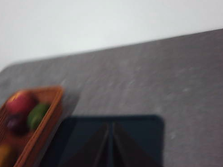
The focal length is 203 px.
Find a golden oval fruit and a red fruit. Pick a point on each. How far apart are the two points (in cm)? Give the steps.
Golden oval fruit: at (39, 115), depth ≈ 51.8 cm
Red fruit: at (21, 102), depth ≈ 57.0 cm
Gap in the image plane ≈ 7.5 cm
Depth gap = 57.0 - 51.8 = 5.2 cm
Distance = sqrt(gap in the image plane^2 + depth gap^2) = sqrt(7.5^2 + 5.2^2) = 9.1 cm
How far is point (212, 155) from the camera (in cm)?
36.2
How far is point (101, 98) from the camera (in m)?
0.578
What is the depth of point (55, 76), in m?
0.765
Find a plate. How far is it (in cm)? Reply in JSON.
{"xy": [142, 130], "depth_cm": 44.5}
